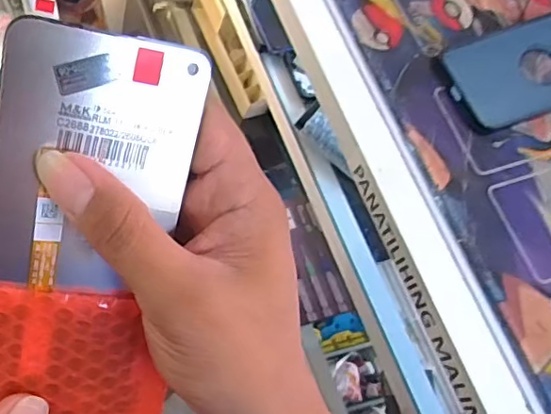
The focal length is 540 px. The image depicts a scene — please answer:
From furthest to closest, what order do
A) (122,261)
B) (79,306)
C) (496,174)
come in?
(496,174)
(79,306)
(122,261)

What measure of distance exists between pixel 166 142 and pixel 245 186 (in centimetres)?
3.3

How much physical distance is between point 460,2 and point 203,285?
15.38 inches

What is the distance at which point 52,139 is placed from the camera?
0.576ft

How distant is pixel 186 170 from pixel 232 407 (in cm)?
9.0

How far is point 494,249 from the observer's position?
16.42 inches

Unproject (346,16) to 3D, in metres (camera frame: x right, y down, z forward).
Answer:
(0.047, -0.147, 0.461)

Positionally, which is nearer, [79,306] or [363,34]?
[79,306]

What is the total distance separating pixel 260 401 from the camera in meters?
0.199

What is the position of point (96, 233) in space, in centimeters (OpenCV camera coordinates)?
(-5.9, 0.9, 16.9)

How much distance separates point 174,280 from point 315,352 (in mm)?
679

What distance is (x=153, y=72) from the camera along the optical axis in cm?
18.6

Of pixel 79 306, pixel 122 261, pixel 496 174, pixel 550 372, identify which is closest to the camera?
pixel 122 261

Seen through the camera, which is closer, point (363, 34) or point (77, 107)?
point (77, 107)

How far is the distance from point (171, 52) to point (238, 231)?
66 millimetres

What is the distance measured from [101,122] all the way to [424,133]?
1.008 ft

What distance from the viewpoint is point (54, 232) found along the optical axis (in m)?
0.185

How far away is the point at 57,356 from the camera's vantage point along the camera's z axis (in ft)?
0.647

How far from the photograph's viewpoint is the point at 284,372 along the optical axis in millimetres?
203

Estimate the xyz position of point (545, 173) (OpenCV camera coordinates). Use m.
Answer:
(0.180, -0.021, 0.442)

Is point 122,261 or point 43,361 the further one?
point 43,361

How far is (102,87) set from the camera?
0.178 m

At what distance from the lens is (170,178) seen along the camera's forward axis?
20.1 centimetres
